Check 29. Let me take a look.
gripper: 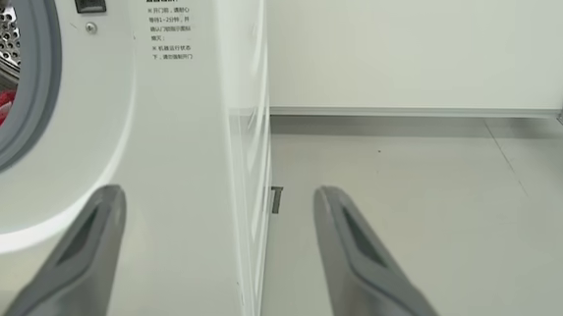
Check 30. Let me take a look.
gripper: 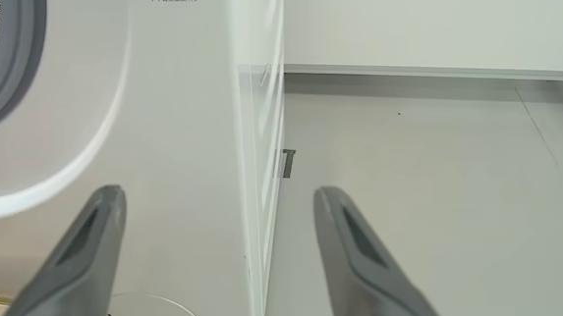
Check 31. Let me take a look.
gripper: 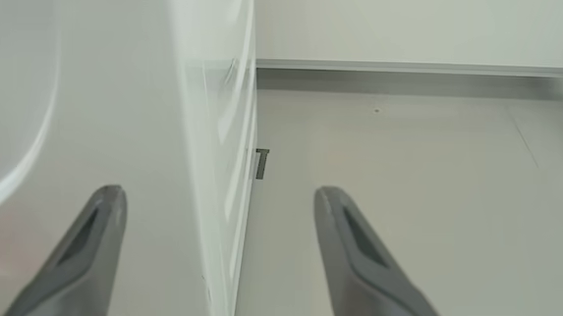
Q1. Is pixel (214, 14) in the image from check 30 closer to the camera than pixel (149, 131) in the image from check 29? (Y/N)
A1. Y.

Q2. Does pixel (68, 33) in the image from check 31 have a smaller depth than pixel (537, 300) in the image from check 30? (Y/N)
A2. Y.

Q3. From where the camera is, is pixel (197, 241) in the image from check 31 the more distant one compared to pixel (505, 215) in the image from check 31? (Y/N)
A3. N.

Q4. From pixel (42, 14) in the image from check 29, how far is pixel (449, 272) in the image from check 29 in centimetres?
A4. 60.8 cm.

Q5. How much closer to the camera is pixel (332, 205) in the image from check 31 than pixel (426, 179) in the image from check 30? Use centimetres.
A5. 66.9 cm.

